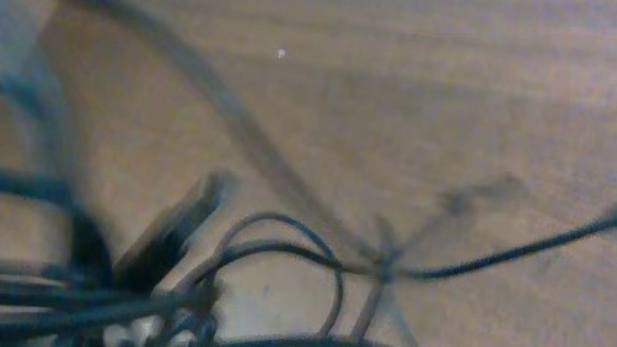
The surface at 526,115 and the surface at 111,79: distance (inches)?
It comes to 20.0 in.
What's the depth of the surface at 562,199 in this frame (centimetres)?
Maybe 32.7 cm.
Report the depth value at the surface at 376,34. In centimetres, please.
45.0 cm.
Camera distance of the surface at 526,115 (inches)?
Estimated at 14.2 in.
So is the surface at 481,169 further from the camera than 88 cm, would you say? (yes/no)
no
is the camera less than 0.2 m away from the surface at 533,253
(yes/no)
no
